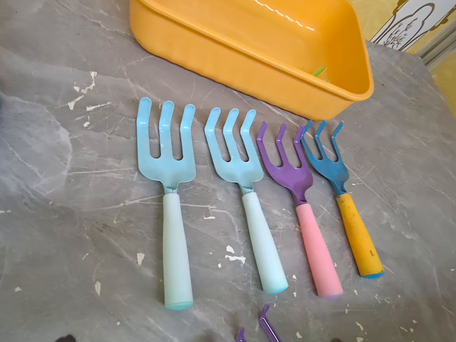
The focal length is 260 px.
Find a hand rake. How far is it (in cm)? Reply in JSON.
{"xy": [165, 169], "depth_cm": 28.4}
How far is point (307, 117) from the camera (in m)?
0.392
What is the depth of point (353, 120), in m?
0.444
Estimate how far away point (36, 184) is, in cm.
24.2
